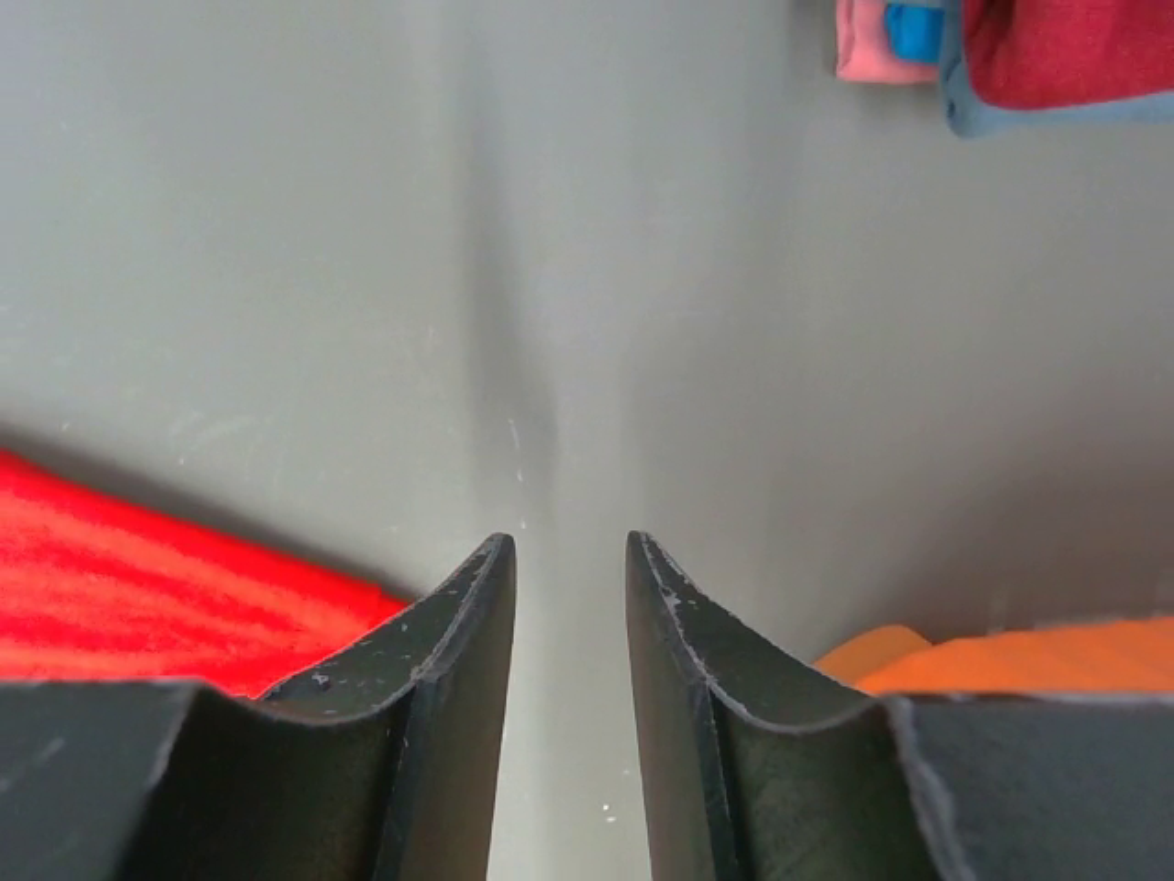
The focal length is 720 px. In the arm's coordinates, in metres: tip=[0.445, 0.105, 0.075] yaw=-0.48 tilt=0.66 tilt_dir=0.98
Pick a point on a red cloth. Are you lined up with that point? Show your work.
Red cloth: pixel (116, 591)
Where the gripper would land, going straight down: (554, 478)
Gap right in the image ~ -0.118 m
Gap up in the image ~ -0.030 m
Image right, in the arm's axes = (cos(yaw), sin(yaw)) = (cos(-0.48), sin(-0.48)) = (0.887, -0.462)
Image up, in the arm's axes = (-sin(yaw), cos(yaw)) = (0.462, 0.887)
Move = gap right * image right + gap up * image up = -0.118 * (0.887, -0.462) + (-0.030) * (0.462, 0.887) = (-0.119, 0.028) m
Target = tip + move = (0.445, 0.105) + (-0.119, 0.028) = (0.326, 0.133) m
Length of the move = sqrt((-0.119)**2 + 0.028**2) = 0.122 m
Lined up (within 0.02 m)? 0.122 >= 0.02, so no
